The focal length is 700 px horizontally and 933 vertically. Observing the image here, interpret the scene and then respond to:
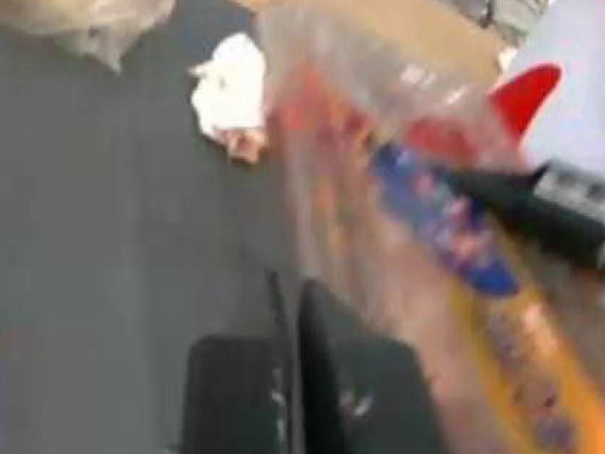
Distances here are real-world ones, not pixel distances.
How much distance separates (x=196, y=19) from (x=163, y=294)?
0.663 ft

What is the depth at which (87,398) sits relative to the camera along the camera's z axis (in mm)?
210

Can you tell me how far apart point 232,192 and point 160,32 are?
0.329 ft

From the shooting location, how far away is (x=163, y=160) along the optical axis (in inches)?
12.37

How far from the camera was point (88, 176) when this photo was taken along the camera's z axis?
0.277 metres

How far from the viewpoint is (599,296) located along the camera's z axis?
0.742 ft

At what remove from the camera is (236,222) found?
31.9 cm

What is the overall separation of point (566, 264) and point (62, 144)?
0.621 feet

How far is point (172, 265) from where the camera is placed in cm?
27.4

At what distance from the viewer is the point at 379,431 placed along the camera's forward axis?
0.349 feet

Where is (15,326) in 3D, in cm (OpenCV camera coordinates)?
(-9.0, 2.3, 21.1)

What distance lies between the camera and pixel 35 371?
20.6cm

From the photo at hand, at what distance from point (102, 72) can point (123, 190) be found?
2.61 inches

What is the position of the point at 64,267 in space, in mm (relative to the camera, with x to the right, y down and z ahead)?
(-83, 10, 239)

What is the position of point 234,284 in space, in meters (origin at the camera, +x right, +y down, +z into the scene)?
(-0.029, 0.018, 0.289)

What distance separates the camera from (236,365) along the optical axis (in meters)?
0.120

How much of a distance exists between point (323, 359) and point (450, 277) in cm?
10.4

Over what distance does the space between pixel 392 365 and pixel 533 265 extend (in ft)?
0.410
